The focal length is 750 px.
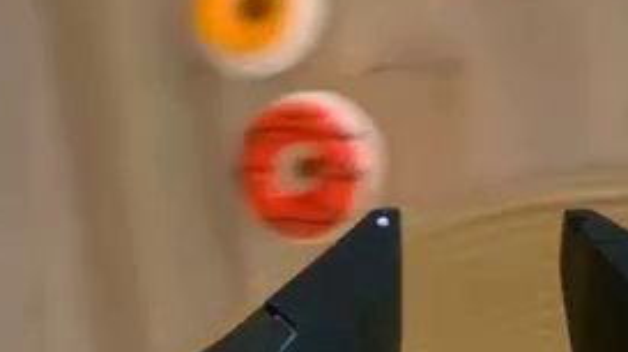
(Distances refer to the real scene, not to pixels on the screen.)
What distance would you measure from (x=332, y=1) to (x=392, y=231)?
6.81 inches

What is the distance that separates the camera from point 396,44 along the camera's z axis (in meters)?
0.247

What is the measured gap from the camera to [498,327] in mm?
233

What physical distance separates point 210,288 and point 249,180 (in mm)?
47

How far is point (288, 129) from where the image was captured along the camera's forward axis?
0.247 metres

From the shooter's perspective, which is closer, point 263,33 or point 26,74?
point 263,33

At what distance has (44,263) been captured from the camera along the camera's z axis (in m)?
0.307

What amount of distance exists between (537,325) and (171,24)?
0.168 metres

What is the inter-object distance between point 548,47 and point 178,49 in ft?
0.444

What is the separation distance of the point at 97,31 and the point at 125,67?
0.020m

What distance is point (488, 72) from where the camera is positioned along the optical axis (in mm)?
234

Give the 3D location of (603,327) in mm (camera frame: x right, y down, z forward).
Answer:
(36, 19, 90)

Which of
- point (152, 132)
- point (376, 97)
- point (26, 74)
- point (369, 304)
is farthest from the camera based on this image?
point (26, 74)

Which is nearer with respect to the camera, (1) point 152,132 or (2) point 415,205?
(2) point 415,205

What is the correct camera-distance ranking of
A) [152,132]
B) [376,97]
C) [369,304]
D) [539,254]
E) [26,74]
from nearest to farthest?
[369,304] < [539,254] < [376,97] < [152,132] < [26,74]

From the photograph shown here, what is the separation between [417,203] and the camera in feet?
0.803

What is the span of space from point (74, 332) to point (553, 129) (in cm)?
19.3

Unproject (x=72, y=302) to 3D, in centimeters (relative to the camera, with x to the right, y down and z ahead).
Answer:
(-8.9, 4.7, 30.1)

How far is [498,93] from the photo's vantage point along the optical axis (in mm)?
233

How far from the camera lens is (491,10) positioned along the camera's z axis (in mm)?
234

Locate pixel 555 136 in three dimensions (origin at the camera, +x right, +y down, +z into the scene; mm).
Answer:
(75, -12, 226)

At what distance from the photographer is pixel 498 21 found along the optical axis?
0.233 meters

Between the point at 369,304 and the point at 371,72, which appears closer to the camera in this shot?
the point at 369,304
